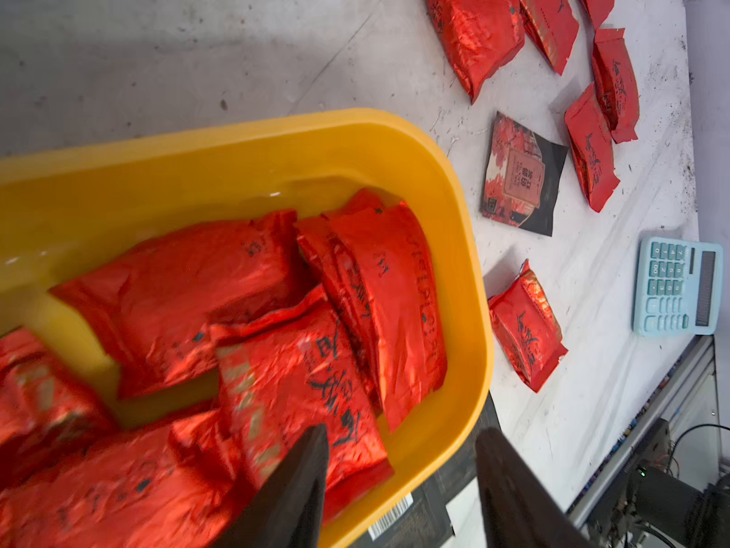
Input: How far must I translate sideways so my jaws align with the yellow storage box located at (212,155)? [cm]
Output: left by 6.7 centimeters
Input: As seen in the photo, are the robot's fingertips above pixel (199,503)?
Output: yes
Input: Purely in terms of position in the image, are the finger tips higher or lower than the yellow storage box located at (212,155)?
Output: lower
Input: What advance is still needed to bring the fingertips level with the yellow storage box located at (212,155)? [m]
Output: 0.049 meters
